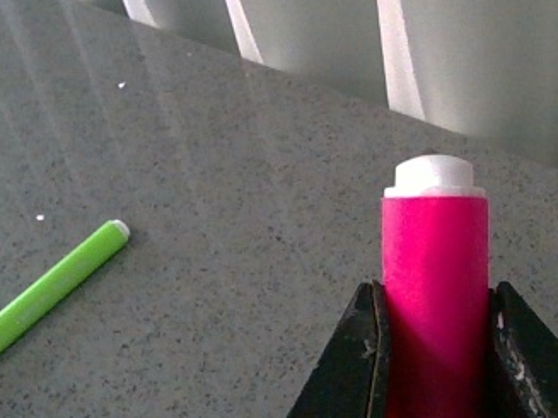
[INFO] more remote of point (x=75, y=69) and point (x=261, y=205): point (x=75, y=69)
[INFO] farther object (point (x=268, y=9) | point (x=347, y=396)): point (x=268, y=9)
[INFO] real distance point (x=347, y=396) to point (x=476, y=217): 3cm
